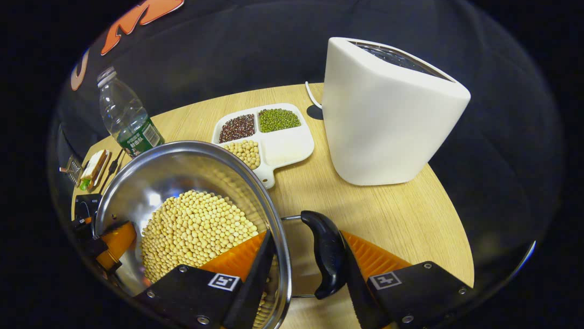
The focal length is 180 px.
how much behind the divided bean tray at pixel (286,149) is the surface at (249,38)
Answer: Around 3.3 inches
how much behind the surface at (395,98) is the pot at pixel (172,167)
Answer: Around 2.9 inches
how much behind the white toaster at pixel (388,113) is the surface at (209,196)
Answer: Around 3.1 inches
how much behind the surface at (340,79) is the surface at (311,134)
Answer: Around 3.8 inches
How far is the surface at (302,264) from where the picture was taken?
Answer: Around 5.2 inches
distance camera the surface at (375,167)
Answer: Around 5.6 inches
